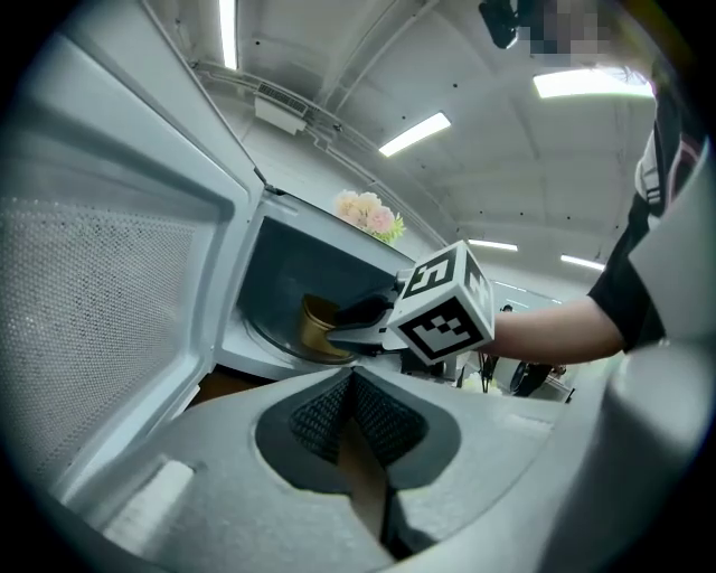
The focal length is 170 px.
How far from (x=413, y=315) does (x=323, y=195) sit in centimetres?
354.7

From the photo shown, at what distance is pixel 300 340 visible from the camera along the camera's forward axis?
0.283 meters

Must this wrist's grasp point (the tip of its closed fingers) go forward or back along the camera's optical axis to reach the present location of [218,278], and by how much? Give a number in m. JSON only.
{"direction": "forward", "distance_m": 0.022}

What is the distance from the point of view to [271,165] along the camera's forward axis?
2.520m

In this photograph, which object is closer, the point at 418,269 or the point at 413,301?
the point at 413,301

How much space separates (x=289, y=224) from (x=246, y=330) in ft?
0.622

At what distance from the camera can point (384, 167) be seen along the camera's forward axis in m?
3.045

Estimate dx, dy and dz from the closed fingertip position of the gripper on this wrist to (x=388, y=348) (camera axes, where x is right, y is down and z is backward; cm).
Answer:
(2.2, 0.7, -4.2)

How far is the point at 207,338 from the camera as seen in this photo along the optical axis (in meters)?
0.141

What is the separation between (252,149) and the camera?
2.274 meters

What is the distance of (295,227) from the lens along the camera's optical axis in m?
0.180

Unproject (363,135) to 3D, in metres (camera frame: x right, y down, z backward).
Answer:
(0.107, -2.405, -2.204)

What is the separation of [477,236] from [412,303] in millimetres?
6008

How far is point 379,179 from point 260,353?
3660 mm

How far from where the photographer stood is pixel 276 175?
262.4cm

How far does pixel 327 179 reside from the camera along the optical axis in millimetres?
3021

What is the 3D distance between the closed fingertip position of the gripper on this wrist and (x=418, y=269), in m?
0.104

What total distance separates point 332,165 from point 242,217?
370.2cm

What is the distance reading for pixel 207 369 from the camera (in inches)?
6.02

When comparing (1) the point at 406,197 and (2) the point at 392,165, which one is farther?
(1) the point at 406,197

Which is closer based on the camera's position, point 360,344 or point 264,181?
point 264,181

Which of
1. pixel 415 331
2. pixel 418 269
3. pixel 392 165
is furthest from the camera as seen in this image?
pixel 392 165

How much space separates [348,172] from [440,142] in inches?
73.76

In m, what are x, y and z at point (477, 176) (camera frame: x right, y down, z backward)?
(2.421, -2.182, -2.616)

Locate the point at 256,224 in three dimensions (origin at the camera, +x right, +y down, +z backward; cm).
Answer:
(-11.0, -6.7, -16.5)

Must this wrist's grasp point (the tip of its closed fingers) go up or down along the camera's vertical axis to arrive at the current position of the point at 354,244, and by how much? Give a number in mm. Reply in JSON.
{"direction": "up", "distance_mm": 103}

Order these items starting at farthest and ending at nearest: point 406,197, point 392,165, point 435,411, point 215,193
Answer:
point 406,197
point 392,165
point 215,193
point 435,411
